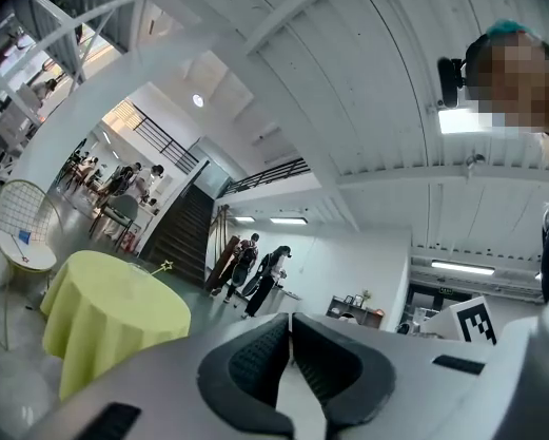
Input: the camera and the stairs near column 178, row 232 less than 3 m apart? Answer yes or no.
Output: no
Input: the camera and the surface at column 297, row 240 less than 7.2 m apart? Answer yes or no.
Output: yes
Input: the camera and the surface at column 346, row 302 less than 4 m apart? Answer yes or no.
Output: yes
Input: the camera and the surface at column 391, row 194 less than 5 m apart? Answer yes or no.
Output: yes
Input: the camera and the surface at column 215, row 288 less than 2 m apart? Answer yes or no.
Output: no
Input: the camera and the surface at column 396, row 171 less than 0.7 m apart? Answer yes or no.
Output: no
